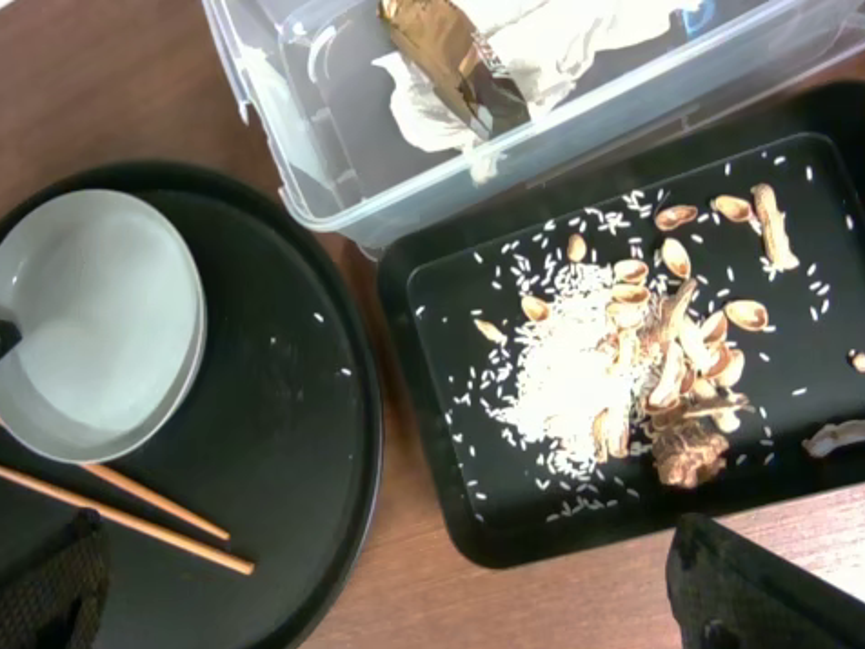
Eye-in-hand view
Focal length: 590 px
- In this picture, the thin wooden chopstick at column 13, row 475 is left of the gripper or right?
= left
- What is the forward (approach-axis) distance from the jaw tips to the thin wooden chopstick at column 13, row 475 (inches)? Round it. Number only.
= 11
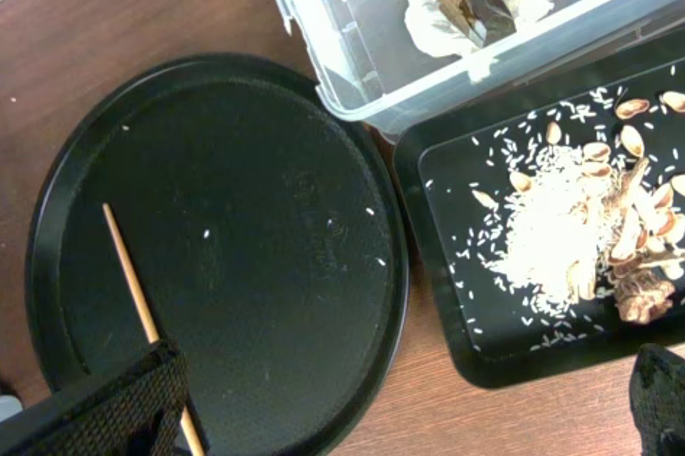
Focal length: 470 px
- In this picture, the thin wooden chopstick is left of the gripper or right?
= left
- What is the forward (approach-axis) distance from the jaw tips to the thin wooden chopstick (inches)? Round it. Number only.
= 10
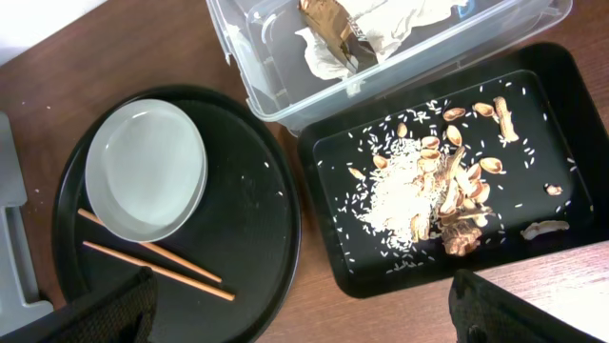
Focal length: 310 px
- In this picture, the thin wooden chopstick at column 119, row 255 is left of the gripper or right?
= left
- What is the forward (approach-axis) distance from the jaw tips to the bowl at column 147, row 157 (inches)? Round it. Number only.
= 13
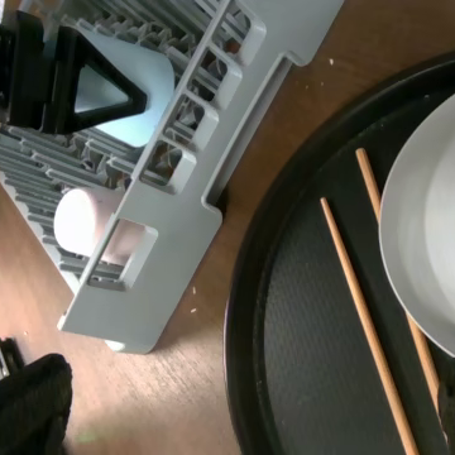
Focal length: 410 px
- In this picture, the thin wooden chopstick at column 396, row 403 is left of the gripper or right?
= right
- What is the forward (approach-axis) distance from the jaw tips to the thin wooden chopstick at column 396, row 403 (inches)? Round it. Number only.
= 4
